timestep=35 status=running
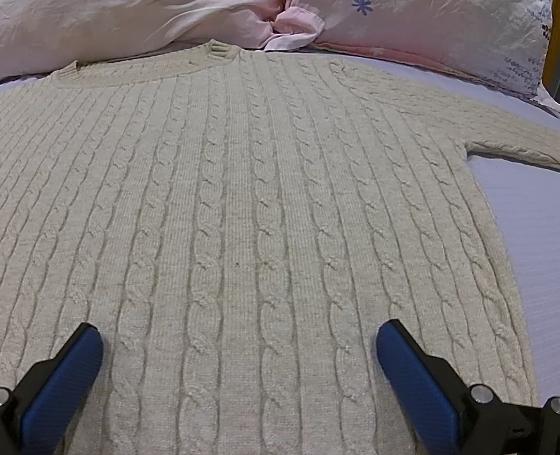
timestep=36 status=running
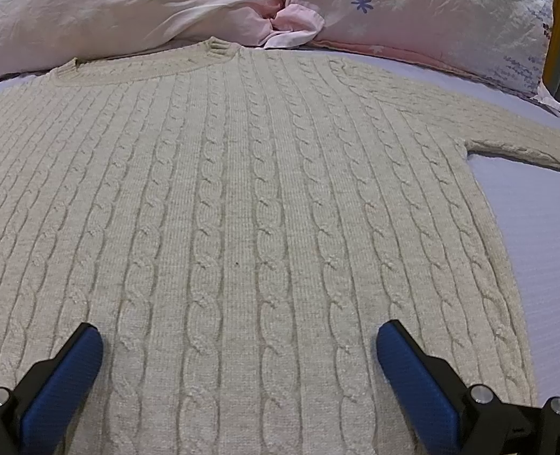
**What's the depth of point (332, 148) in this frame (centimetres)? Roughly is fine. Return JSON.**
{"value_cm": 17}

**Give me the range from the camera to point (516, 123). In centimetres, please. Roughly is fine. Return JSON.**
{"value_cm": 27}

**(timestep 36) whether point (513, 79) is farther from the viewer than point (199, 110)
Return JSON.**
{"value": true}

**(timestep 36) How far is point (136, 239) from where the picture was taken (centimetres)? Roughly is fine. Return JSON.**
{"value_cm": 13}

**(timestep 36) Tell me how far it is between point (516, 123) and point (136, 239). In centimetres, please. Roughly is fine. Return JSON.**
{"value_cm": 30}

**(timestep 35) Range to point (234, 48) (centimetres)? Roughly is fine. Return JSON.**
{"value_cm": 32}

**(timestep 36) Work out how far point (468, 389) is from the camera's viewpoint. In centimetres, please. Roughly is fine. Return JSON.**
{"value_cm": 7}

